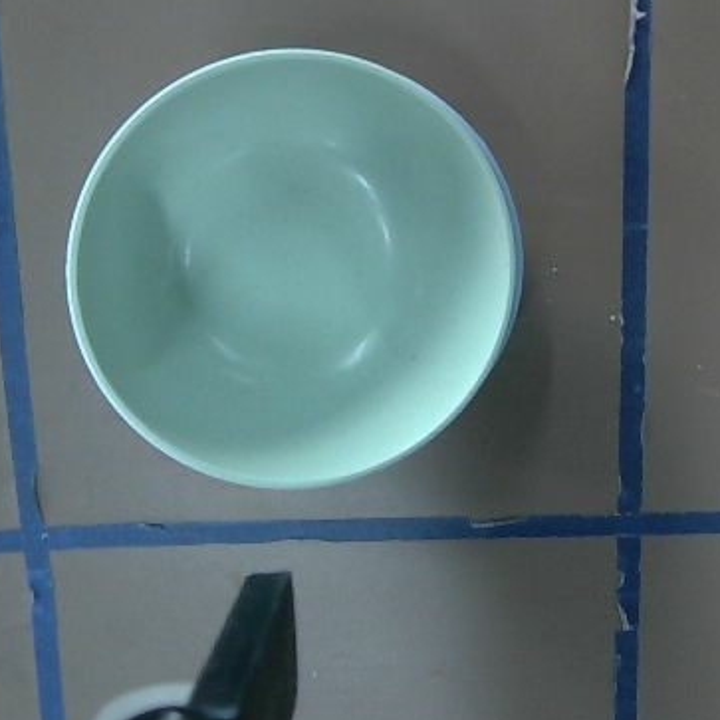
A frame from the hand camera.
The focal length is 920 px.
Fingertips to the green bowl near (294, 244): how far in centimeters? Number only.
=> 20.3
